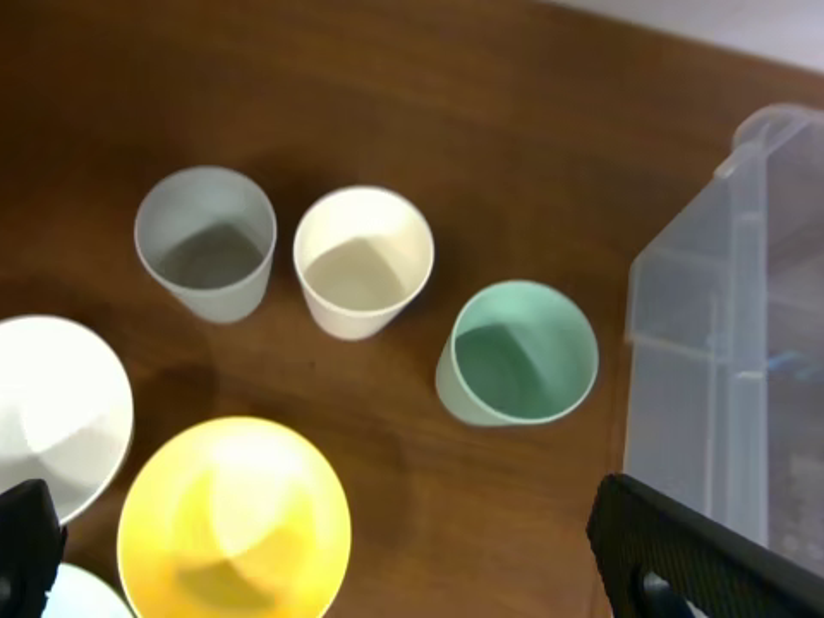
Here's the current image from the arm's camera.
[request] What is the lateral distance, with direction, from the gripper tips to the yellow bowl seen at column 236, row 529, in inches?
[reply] 2.2 inches to the left
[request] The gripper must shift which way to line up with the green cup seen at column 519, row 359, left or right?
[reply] Right
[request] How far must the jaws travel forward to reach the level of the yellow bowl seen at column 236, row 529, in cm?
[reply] Approximately 16.7 centimetres
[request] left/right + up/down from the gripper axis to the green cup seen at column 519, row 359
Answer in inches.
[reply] 4.8 inches to the right; 4.5 inches down
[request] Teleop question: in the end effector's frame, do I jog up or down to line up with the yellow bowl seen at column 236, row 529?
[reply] Down
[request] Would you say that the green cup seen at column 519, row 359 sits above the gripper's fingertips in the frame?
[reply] Yes
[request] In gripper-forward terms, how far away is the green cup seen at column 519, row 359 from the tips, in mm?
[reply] Approximately 240 millimetres
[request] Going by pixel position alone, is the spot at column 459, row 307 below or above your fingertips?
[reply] Above
